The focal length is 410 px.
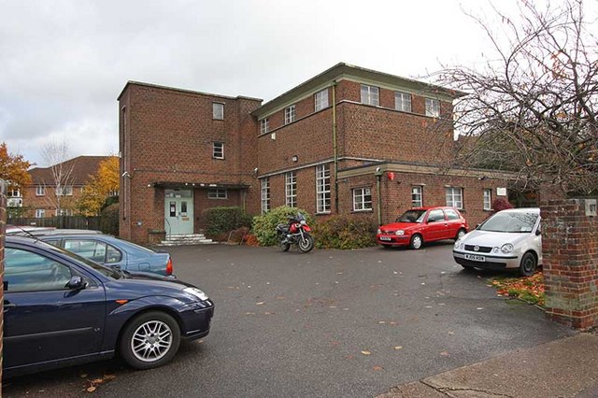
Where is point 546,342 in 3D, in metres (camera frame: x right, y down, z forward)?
(2.98, 1.73, 5.00)

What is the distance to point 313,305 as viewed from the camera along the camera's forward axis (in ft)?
23.0

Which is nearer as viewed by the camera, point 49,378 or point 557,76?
point 49,378

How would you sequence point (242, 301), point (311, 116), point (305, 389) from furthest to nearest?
point (311, 116), point (242, 301), point (305, 389)

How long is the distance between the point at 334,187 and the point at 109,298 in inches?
634

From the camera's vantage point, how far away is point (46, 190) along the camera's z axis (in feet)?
173

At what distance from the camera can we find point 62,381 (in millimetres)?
3932

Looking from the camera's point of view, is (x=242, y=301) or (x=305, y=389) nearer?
(x=305, y=389)

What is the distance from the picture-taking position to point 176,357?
4559 mm

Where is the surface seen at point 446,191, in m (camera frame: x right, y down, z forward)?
(6.87, -0.37, 19.38)

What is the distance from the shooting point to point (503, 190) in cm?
2117

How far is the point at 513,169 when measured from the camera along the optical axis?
296 inches

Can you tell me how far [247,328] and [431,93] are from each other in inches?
240

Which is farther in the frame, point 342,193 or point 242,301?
point 342,193

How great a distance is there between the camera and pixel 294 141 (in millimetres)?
23062

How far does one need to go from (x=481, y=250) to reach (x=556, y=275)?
3307mm

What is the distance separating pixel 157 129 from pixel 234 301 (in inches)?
725

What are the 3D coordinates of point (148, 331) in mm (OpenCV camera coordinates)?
(-1560, 1367, 4289)

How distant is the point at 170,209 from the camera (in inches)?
944

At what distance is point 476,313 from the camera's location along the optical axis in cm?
628

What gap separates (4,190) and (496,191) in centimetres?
2202

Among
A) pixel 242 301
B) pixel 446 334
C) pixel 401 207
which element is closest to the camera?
pixel 446 334

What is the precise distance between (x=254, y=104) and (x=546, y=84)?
22375mm
